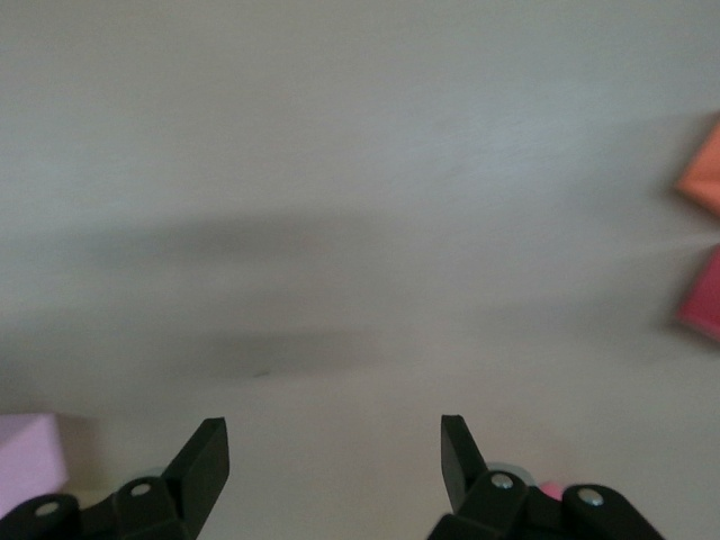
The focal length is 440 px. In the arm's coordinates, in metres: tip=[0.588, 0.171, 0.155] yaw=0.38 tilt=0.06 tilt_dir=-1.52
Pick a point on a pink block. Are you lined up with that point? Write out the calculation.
Pink block: at (34, 471)
Spot straight below the gripper: (349, 316)
Gap right in the image ≈ -0.233 m
Gap up in the image ≈ -0.108 m
Image right, in the arm's axes = (cos(yaw), sin(yaw)) = (cos(0.38), sin(0.38)) = (0.929, 0.371)
Image up, in the arm's axes = (-sin(yaw), cos(yaw)) = (-0.371, 0.929)
Move = gap right · image right + gap up · image up = -0.233 · (0.929, 0.371) + (-0.108) · (-0.371, 0.929) = (-0.176, -0.187) m
Target = tip + move = (0.588, 0.171) + (-0.176, -0.187) = (0.412, -0.016) m
Length of the move = √((-0.176)² + (-0.187)²) = 0.257 m
Lined up (within 0.02 m)? 0.257 ≥ 0.02, so no
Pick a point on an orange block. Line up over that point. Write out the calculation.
Orange block: at (699, 182)
Spot straight below the gripper: (349, 316)
Gap right in the image ≈ 0.241 m
Gap up in the image ≈ 0.092 m
Image right, in the arm's axes = (cos(yaw), sin(yaw)) = (cos(0.38), sin(0.38)) = (0.929, 0.371)
Image up, in the arm's axes = (-sin(yaw), cos(yaw)) = (-0.371, 0.929)
Move = gap right · image right + gap up · image up = 0.241 · (0.929, 0.371) + 0.092 · (-0.371, 0.929) = (0.190, 0.175) m
Target = tip + move = (0.588, 0.171) + (0.190, 0.175) = (0.778, 0.346) m
Length of the move = √(0.190² + 0.175²) = 0.258 m
Lined up already (within 0.02 m)? 0.258 ≥ 0.02, so no
